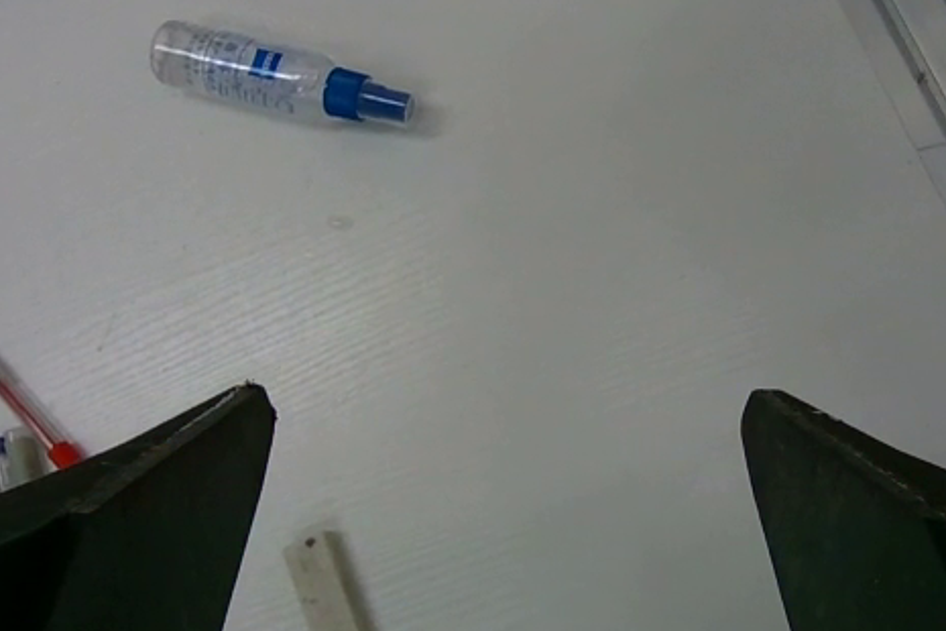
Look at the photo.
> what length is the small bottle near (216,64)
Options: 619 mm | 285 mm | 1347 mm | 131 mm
131 mm
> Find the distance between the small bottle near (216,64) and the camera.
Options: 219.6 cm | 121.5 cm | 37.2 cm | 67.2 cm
37.2 cm
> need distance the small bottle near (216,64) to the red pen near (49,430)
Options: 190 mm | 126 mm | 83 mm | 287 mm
190 mm
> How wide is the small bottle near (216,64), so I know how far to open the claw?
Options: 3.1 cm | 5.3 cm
3.1 cm
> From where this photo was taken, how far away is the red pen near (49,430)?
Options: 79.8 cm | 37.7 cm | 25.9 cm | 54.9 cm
37.7 cm
